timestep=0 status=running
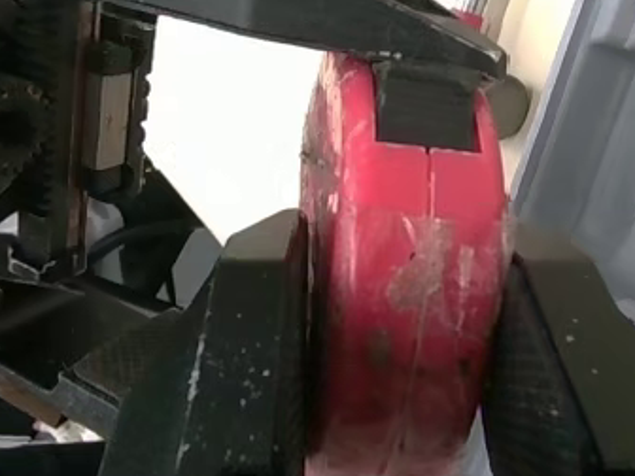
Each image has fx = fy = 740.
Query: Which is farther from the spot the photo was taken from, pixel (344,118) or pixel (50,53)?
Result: Pixel (50,53).
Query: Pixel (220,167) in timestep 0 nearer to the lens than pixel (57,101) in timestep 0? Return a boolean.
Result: False
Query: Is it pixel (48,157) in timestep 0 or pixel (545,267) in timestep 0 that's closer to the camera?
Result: pixel (545,267) in timestep 0
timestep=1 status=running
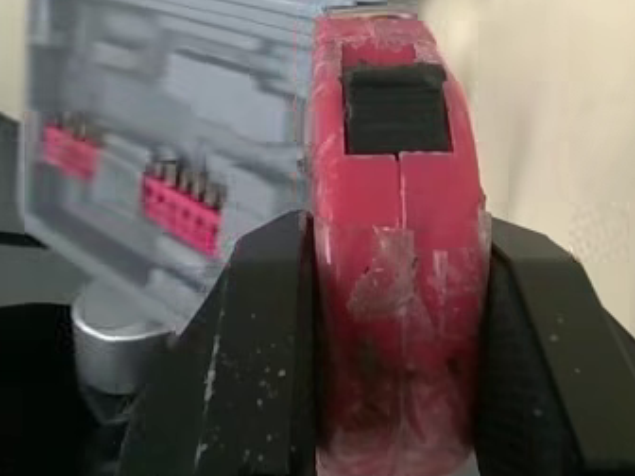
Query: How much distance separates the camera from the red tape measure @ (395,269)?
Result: About 7.3 cm.
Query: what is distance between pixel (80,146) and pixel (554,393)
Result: It's about 27.7 cm.
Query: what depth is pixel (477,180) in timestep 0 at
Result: About 7.5 cm from the camera.
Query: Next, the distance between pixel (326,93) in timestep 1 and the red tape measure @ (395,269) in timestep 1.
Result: Approximately 2.4 cm.
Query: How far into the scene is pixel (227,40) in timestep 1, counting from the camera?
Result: Maybe 23.4 cm.
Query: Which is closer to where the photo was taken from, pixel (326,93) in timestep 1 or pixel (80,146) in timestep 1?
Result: Looks like pixel (326,93) in timestep 1.
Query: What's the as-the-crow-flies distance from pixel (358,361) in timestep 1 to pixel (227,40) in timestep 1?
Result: Roughly 17.9 cm.
